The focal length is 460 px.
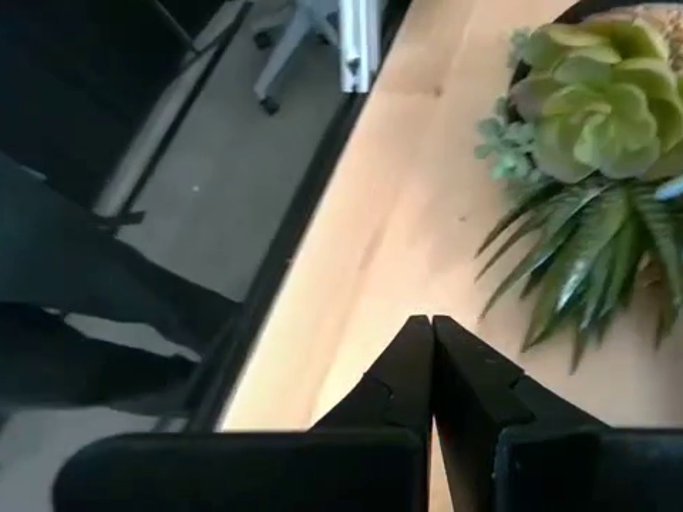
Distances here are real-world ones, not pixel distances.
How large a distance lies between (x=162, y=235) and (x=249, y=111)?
54.7cm

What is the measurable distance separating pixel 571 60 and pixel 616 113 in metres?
0.023

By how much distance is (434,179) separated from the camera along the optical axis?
0.261m

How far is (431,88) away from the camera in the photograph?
291 mm

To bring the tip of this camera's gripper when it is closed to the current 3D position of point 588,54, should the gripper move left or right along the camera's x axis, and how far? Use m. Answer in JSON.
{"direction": "right", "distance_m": 0.057}

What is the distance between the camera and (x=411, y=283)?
239mm

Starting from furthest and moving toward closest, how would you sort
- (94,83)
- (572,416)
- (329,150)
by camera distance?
1. (94,83)
2. (329,150)
3. (572,416)

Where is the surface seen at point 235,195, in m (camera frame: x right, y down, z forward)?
(-0.348, -0.202, 1.584)

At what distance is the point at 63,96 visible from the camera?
5.696ft

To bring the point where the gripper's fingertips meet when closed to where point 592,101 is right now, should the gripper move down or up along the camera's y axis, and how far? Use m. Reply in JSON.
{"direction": "up", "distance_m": 0.070}

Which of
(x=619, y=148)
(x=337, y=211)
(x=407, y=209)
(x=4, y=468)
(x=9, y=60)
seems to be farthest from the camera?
(x=9, y=60)

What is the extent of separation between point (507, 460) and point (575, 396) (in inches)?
6.11

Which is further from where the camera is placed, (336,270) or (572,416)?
(336,270)

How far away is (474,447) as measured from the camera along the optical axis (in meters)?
0.067

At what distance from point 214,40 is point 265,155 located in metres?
0.822

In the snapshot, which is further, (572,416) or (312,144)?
(312,144)

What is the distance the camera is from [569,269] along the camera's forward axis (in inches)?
6.80

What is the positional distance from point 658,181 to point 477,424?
0.430 ft

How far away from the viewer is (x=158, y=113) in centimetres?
202.0

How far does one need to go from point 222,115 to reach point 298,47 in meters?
0.389

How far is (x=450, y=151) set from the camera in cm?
26.4

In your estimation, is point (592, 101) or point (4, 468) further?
point (4, 468)

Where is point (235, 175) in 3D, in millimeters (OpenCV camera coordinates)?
(-358, -276, 1628)

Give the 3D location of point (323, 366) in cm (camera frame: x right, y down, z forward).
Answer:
(-0.9, 5.7, 24.2)

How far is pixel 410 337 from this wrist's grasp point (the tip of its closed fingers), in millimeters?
19

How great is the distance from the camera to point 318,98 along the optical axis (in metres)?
1.610

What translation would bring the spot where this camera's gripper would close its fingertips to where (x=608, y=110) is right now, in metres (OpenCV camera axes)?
(0.064, -0.066, 0.034)
